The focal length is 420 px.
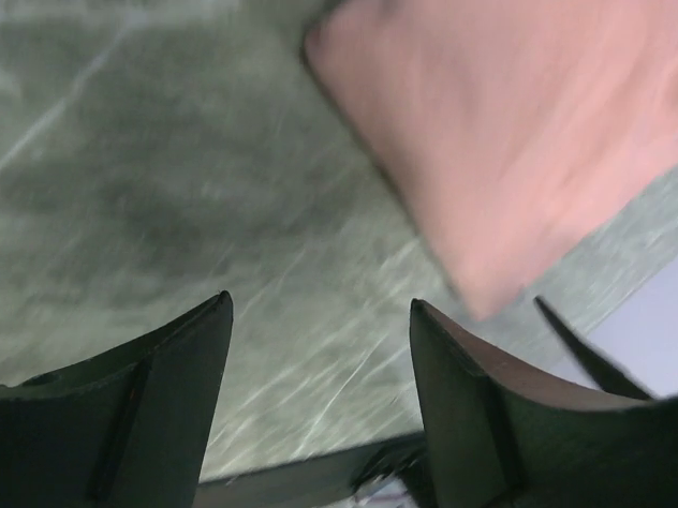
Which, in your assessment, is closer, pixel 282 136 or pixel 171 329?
pixel 171 329

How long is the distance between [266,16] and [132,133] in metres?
0.048

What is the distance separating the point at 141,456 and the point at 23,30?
0.092 metres

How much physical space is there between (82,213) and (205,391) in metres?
0.063

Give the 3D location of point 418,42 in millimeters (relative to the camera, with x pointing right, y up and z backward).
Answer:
(24, 64, -127)

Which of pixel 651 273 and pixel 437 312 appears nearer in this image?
pixel 437 312

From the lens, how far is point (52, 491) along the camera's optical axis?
61 mm

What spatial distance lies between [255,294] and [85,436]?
0.119 metres

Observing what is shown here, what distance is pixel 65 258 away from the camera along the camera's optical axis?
0.415 feet

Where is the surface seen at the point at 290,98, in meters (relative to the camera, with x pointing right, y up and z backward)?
(-0.015, 0.048, -0.129)

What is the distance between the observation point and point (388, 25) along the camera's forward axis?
0.400 feet

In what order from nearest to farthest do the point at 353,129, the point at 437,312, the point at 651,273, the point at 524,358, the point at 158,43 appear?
the point at 158,43 < the point at 437,312 < the point at 353,129 < the point at 524,358 < the point at 651,273

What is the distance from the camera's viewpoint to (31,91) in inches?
3.75

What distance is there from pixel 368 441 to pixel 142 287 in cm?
33.2

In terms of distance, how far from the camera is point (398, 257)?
0.723 feet

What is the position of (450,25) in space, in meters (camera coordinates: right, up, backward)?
(0.034, 0.069, -0.126)

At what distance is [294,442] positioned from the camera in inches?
12.50

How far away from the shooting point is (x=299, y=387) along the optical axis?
26.2cm

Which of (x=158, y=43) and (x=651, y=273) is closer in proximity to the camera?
(x=158, y=43)

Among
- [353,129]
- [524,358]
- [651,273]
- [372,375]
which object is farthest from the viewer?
[651,273]

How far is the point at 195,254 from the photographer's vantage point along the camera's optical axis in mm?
151

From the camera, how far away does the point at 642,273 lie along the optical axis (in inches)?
21.77
